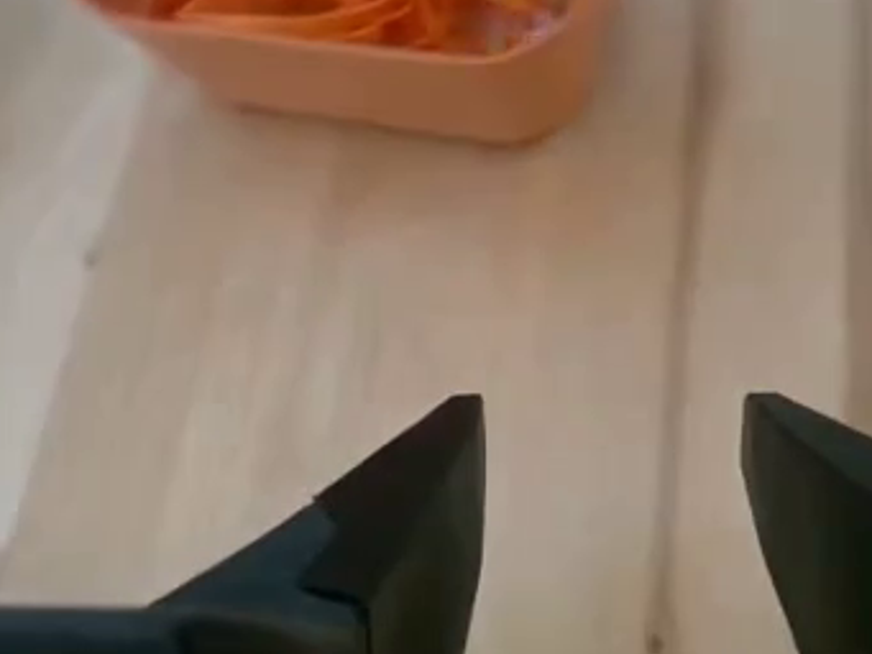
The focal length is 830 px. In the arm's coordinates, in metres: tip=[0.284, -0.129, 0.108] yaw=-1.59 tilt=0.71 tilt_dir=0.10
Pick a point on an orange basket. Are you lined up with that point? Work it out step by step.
Orange basket: pixel (502, 98)
Spot straight below the gripper: (618, 523)
Offset right in the picture ~ -0.026 m
Offset up in the picture ~ 0.106 m
Picture right, in the arm's axes = (cos(yaw), sin(yaw)) = (cos(-1.59), sin(-1.59)) = (-0.019, -1.000)
Picture up, in the arm's axes = (-sin(yaw), cos(yaw)) = (1.000, -0.019)
Move = offset right * picture right + offset up * picture up = -0.026 * (-0.019, -1.000) + 0.106 * (1.000, -0.019) = (0.106, 0.024) m
Target = tip + move = (0.284, -0.129) + (0.106, 0.024) = (0.390, -0.105) m
Length of the move = sqrt(0.106**2 + 0.024**2) = 0.109 m
Lined up (within 0.02 m)? 0.109 >= 0.02, so no
